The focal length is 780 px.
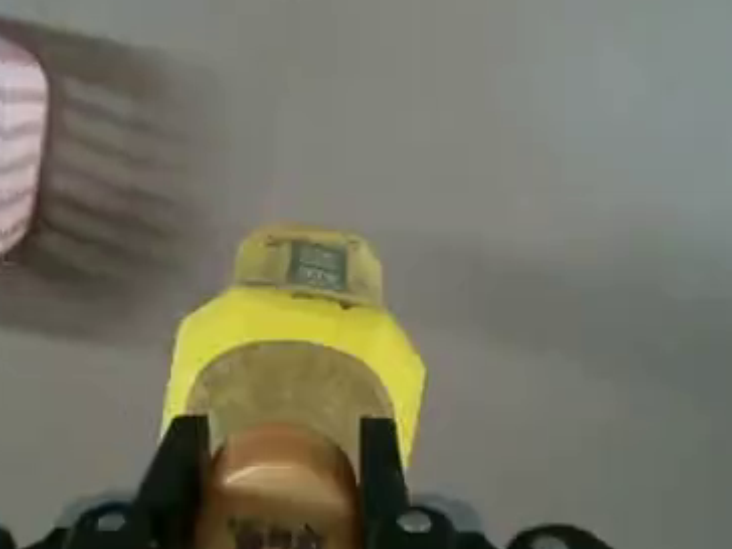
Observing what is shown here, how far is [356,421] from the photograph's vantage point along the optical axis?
0.539ft

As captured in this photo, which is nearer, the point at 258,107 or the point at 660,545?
the point at 258,107

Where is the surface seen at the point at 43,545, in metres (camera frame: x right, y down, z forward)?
(-0.046, 0.038, 0.112)

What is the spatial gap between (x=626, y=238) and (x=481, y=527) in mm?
240

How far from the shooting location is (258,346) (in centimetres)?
17.5

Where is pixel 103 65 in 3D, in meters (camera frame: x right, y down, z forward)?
(-0.183, -0.146, 0.525)

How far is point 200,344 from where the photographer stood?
182 mm

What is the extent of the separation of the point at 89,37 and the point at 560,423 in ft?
1.44

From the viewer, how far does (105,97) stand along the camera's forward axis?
20.84 inches

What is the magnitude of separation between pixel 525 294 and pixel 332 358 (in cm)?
41.6

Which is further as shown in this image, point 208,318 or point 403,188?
point 403,188

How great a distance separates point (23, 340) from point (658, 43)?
501 millimetres

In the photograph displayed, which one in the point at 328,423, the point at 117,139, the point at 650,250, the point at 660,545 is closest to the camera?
the point at 328,423

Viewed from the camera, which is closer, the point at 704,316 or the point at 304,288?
the point at 304,288

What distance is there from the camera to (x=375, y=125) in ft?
1.78

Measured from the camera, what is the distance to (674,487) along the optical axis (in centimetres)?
61.0

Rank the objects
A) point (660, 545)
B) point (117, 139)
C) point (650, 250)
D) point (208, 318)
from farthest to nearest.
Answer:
point (660, 545)
point (650, 250)
point (117, 139)
point (208, 318)

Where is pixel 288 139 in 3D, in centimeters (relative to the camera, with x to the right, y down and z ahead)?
(-5.5, -9.5, 54.2)

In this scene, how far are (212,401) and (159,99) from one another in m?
0.41

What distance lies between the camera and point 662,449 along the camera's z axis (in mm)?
603

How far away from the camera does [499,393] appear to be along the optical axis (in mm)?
588

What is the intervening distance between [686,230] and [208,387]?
0.48 metres

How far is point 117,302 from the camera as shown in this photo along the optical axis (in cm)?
56.0
